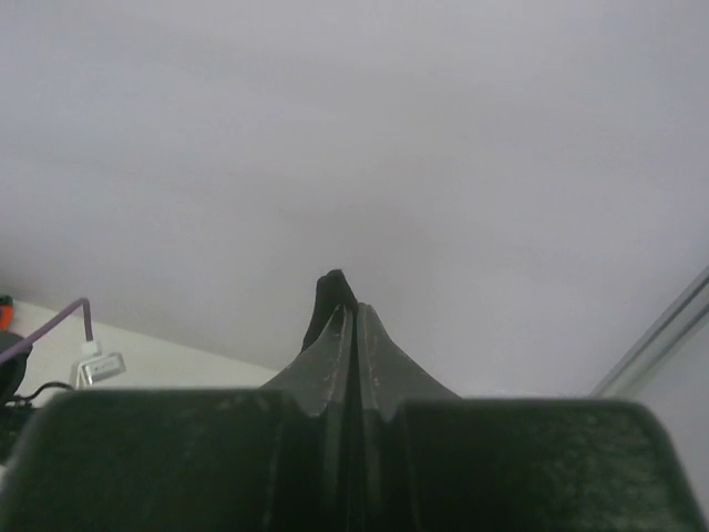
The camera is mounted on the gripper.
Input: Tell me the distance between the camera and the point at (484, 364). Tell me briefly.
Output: Its depth is about 716 mm.
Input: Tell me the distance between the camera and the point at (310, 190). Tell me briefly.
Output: Its depth is about 576 mm.
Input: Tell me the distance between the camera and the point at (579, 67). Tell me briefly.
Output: Its depth is about 436 mm.
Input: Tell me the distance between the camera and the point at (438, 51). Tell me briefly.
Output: Its depth is about 451 mm.
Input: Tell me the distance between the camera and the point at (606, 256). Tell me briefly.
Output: Its depth is about 557 mm.
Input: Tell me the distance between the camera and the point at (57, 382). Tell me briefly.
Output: Its depth is about 717 mm.
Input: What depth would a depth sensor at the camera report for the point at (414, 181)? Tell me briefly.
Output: It's 542 mm away.
